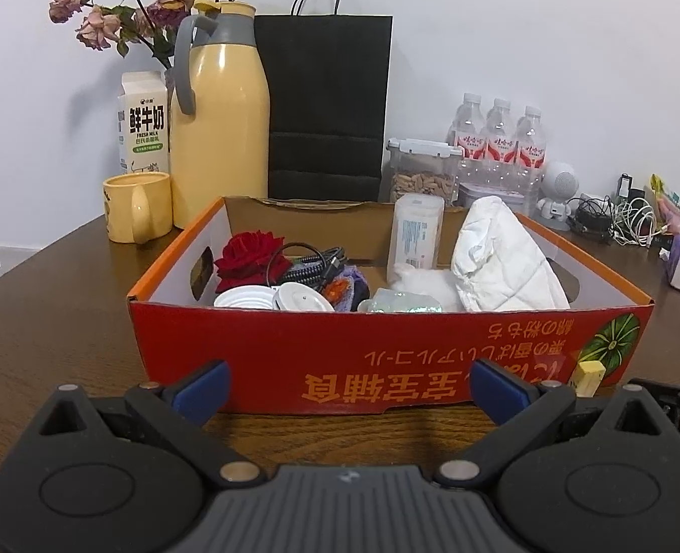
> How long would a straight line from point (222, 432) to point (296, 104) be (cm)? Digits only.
50.2
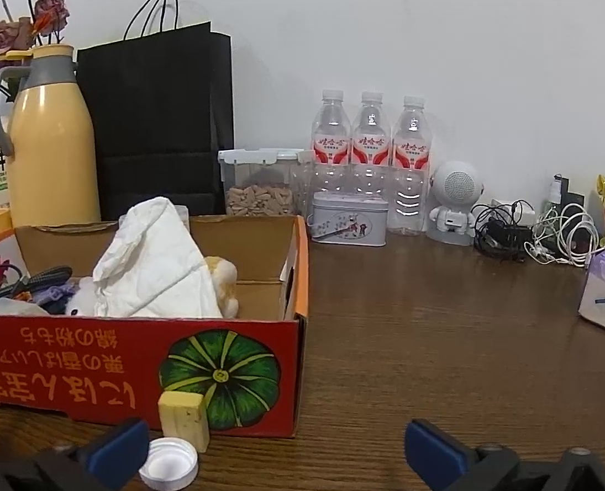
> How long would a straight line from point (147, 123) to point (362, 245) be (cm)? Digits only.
36.9
